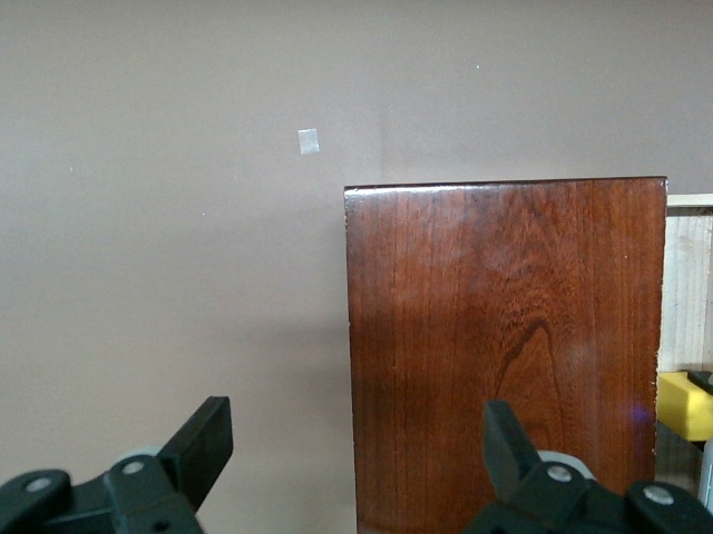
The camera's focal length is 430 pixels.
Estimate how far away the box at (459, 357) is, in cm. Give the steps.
Physical size: about 25.3 cm
Endpoints: (351, 361), (657, 352)
Apparent size = sqrt((657 - 351)^2 + (361 - 352)^2) = 306 px
Distance from the camera = focal length * physical size / apparent size = 430 * 25.3 / 306 = 35.6 cm
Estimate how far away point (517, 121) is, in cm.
53.6
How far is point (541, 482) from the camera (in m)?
0.101
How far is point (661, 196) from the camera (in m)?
0.340
